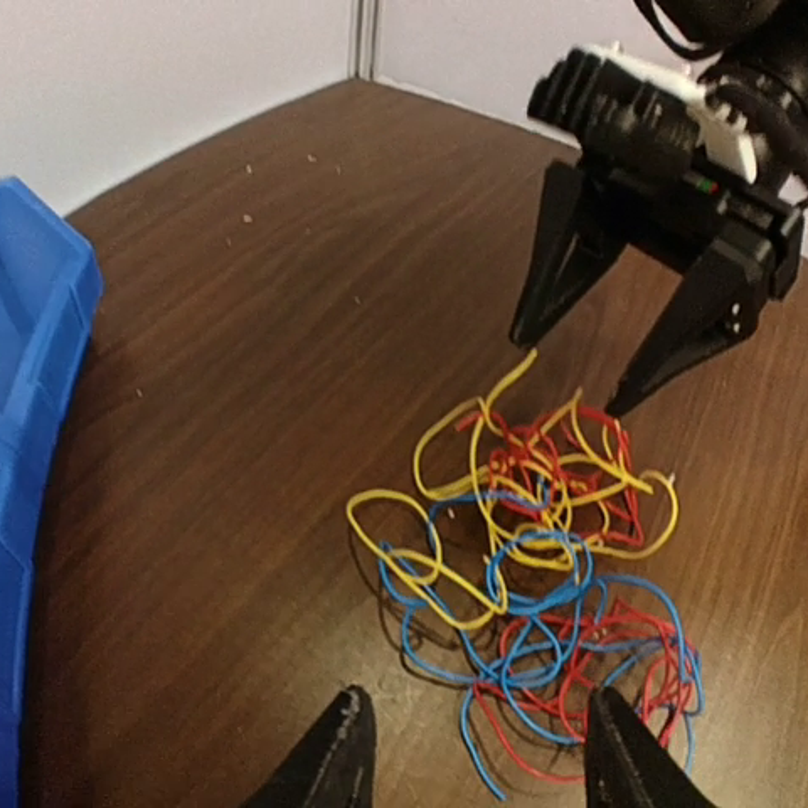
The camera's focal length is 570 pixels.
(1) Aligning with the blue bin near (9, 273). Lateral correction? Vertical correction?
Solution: Left 290 millimeters, up 63 millimeters.
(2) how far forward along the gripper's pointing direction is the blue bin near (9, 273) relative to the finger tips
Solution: 209 millimeters.
